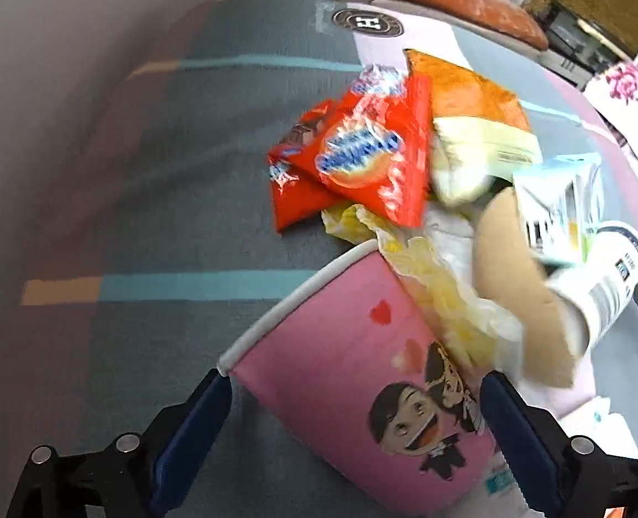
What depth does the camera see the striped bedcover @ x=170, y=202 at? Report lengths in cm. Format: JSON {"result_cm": 18}
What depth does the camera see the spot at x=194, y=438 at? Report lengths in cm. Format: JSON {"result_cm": 8}
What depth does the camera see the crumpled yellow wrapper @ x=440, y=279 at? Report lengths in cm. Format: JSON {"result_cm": 11}
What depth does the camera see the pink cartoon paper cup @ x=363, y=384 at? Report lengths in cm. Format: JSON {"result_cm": 9}
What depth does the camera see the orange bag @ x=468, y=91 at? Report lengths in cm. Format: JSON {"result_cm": 16}
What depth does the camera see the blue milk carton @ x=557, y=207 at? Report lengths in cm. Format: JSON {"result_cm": 14}
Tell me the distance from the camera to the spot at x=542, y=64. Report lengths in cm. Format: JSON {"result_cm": 111}
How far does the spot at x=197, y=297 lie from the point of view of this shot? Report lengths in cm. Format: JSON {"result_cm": 16}
